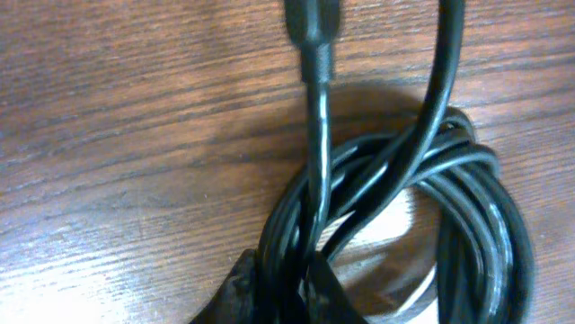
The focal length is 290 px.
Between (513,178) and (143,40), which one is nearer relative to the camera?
(143,40)

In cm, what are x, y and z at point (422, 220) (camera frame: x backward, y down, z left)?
(-11.7, 2.3, -5.4)

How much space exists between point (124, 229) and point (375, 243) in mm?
93

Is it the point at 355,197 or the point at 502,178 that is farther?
the point at 502,178

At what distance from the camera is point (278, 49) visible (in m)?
0.10

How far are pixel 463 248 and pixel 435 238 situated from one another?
0.048 ft

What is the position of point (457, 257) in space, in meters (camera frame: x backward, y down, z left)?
(-0.107, 0.035, -0.062)

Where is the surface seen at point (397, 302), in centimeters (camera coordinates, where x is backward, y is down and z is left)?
(-12.3, 5.9, -4.6)

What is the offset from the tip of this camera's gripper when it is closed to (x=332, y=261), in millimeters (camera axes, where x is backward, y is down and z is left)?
(-11, 2, -17)

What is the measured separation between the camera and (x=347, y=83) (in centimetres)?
10.1

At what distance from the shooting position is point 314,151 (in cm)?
8.1

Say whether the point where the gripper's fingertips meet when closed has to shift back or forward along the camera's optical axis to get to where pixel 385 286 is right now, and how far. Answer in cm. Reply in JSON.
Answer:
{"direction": "forward", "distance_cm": 2.5}

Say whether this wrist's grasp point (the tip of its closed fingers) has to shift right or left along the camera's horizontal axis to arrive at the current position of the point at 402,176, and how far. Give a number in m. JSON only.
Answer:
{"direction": "right", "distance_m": 0.035}

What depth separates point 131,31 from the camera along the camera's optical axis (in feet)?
0.29

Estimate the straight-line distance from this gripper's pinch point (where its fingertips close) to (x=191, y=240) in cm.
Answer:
3.5

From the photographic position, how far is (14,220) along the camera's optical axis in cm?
9.4

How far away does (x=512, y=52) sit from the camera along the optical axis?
0.11 metres

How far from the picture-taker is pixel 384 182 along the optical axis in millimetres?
91

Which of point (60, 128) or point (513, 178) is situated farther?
point (513, 178)

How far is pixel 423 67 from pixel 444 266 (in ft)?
0.25

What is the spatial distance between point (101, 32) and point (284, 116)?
61 mm

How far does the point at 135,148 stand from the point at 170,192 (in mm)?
18

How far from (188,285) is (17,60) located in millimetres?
89

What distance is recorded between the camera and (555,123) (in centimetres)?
11.7

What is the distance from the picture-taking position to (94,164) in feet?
0.31
